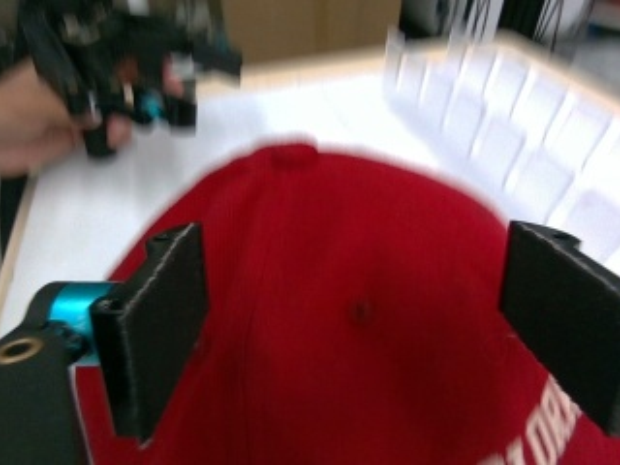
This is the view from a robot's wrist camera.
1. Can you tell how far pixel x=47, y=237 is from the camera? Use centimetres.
29.0 centimetres
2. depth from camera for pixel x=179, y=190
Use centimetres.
32.1 centimetres
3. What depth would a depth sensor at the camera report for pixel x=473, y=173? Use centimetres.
30.3 centimetres
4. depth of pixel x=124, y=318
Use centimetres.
6.6 centimetres
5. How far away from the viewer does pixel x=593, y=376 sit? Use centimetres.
7.4 centimetres
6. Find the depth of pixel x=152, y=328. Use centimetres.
7.5 centimetres
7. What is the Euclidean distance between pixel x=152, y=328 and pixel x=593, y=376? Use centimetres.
7.9 centimetres
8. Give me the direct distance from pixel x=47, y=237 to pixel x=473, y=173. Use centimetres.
30.3 centimetres
